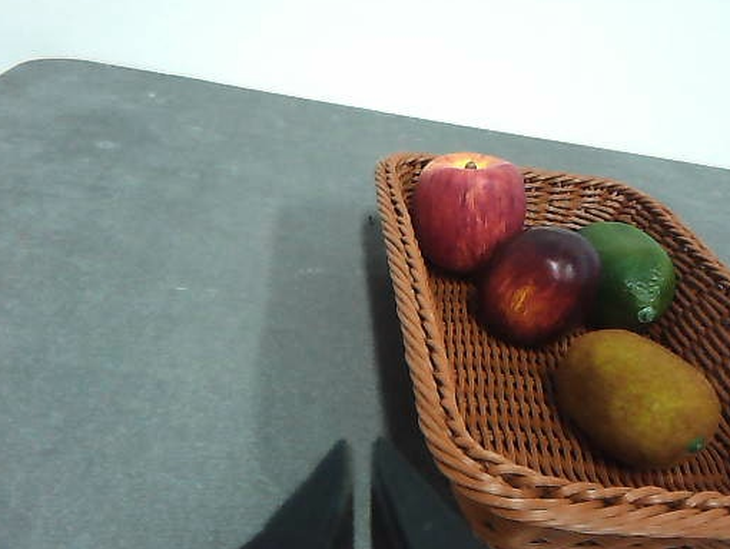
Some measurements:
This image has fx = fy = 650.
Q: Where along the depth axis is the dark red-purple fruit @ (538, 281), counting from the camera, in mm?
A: Around 329 mm
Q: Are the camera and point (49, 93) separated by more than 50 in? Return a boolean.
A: False
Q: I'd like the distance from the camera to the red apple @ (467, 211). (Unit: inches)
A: Around 14.5 in
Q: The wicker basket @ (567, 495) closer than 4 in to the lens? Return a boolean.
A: False
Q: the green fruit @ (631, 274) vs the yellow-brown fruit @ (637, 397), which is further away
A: The green fruit
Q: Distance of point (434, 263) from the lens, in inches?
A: Around 15.7 in
